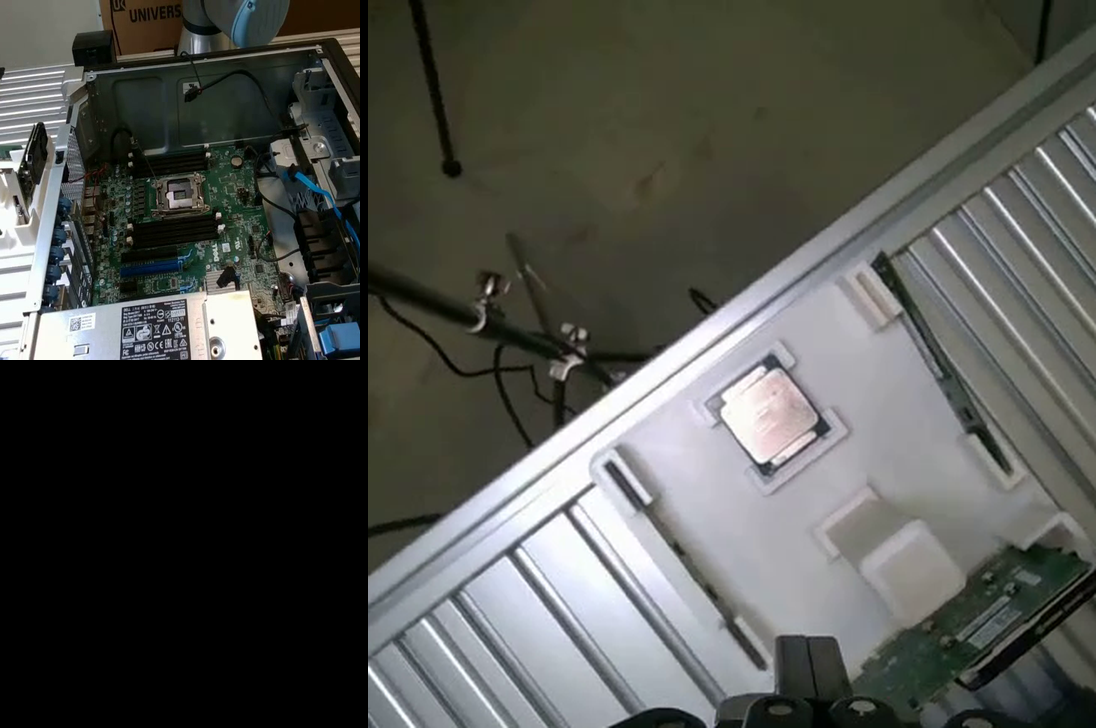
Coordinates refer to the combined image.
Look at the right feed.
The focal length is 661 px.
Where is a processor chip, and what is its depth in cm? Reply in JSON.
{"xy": [770, 417], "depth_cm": 35.2}
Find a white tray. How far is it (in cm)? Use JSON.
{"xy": [881, 421], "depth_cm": 36.7}
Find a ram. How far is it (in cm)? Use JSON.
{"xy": [679, 563], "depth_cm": 34.1}
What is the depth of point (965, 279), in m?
0.38
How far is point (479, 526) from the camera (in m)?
0.37
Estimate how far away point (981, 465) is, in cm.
36.6
